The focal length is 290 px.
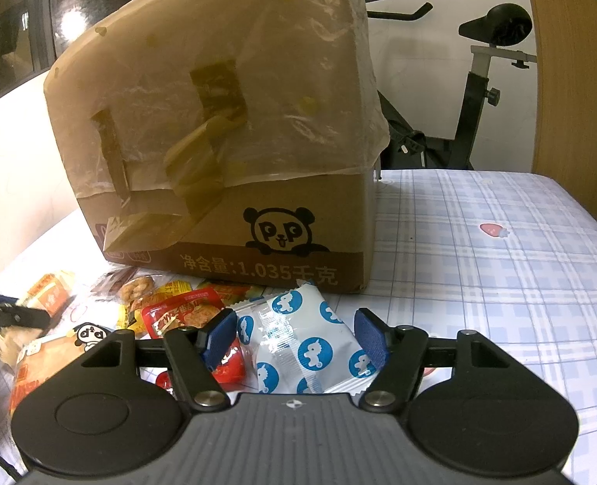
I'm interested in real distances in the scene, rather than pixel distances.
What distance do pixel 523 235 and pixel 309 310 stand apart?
22.8cm

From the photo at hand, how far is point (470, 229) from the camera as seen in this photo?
0.24 metres

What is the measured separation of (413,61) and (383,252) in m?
1.19

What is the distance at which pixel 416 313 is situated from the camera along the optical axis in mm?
172

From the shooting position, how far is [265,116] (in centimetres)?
14.2

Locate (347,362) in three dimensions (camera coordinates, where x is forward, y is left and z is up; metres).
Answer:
(0.107, -0.019, -0.047)

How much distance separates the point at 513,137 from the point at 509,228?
0.91 meters

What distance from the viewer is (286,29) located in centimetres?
11.2

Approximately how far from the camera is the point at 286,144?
148 mm

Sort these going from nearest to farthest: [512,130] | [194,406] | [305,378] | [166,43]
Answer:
[194,406] → [305,378] → [166,43] → [512,130]

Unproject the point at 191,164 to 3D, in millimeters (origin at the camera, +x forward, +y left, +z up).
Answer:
(140, 55, 40)

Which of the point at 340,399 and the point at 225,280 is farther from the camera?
the point at 225,280

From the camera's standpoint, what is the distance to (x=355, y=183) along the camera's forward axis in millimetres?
151

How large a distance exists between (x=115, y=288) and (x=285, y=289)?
17.2 centimetres

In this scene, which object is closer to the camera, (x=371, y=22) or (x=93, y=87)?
(x=93, y=87)

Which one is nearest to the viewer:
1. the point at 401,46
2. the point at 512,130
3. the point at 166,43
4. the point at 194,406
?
the point at 194,406

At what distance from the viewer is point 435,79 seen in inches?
38.54

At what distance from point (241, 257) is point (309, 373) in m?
0.12

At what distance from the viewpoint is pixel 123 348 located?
7.2 cm

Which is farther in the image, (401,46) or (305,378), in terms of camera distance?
(401,46)

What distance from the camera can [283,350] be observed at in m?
0.11

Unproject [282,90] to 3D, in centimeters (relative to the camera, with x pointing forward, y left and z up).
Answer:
(13.1, 0.8, 7.5)

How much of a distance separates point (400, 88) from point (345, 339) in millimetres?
1346
